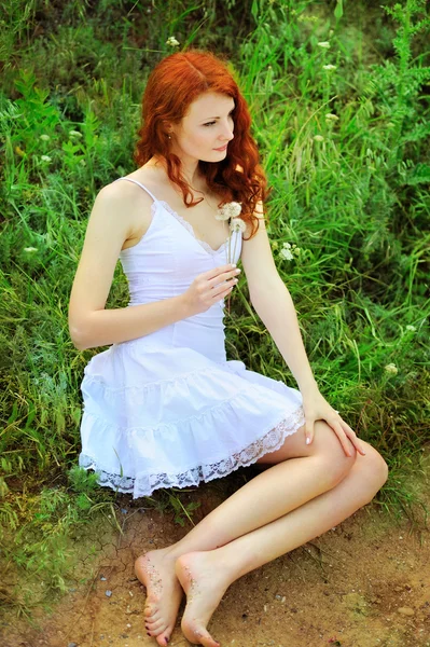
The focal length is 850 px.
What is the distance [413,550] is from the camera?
2.77 m

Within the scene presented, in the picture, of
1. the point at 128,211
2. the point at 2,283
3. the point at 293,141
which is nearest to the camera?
the point at 128,211

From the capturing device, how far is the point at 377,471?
100 inches

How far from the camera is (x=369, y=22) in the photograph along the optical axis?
4.16 m

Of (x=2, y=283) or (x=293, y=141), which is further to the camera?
(x=293, y=141)

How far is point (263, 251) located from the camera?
2.62 metres

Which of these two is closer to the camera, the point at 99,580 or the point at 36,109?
the point at 99,580

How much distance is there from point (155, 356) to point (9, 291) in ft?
2.69

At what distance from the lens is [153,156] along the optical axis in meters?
2.50

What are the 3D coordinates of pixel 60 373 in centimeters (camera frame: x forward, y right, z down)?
(283, -51, 17)

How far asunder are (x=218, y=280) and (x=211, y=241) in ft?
0.90

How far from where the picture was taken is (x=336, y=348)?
322 cm

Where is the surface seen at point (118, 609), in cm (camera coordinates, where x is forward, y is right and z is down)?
(239, -27, 80)

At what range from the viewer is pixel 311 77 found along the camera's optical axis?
152 inches

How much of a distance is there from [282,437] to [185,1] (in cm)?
236

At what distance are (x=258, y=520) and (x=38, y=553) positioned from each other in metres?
0.64

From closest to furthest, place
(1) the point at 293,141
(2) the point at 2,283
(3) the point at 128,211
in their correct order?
(3) the point at 128,211, (2) the point at 2,283, (1) the point at 293,141

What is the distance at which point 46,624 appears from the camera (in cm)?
229

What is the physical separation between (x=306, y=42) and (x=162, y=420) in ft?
7.25

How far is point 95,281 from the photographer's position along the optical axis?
2.33 m

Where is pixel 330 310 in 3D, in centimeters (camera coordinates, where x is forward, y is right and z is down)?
(328, 44, -5)

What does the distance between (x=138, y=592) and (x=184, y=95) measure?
1.40 m
